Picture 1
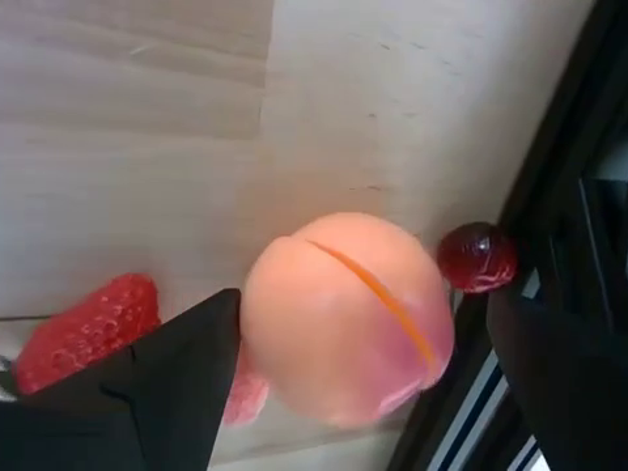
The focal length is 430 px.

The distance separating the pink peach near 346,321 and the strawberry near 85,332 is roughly six centimetres.
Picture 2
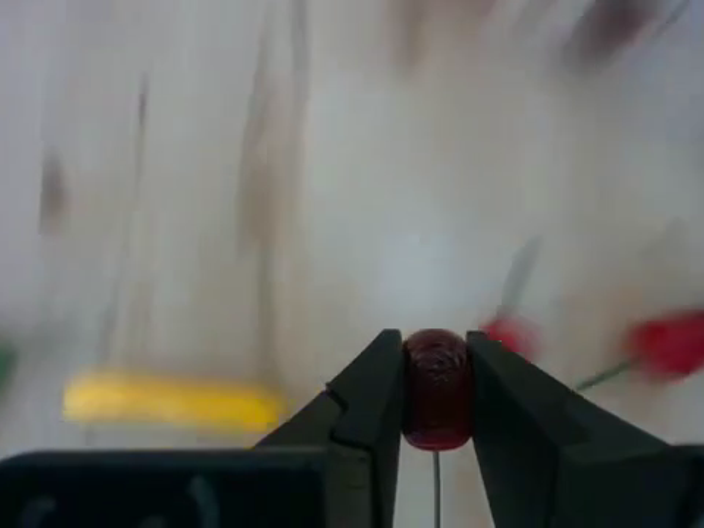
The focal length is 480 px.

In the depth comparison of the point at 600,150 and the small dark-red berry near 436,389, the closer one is the small dark-red berry near 436,389.
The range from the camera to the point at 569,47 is eighteen centimetres.
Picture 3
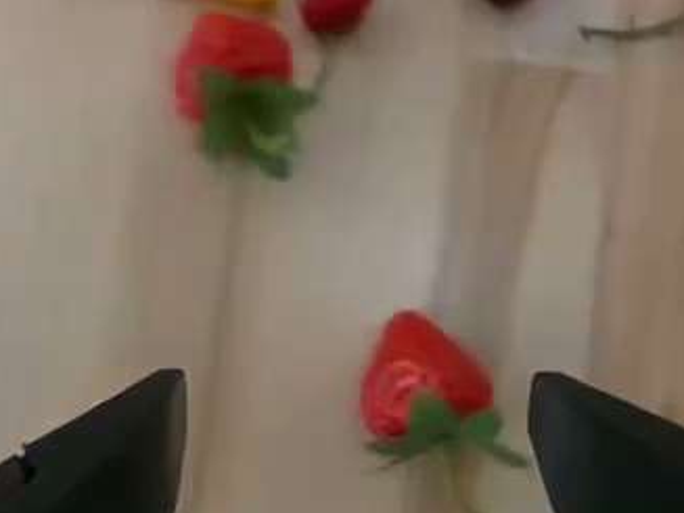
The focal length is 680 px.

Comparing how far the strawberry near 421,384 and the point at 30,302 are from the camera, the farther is the point at 30,302.
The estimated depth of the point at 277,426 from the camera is eighteen centimetres.
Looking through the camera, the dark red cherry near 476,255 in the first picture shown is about twelve centimetres away.
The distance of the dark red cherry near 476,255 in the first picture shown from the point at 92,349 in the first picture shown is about ten centimetres.
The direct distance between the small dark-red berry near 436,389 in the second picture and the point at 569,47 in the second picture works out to sixteen centimetres.
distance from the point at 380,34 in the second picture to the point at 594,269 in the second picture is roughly twelve centimetres
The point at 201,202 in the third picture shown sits nineteen centimetres from the camera.
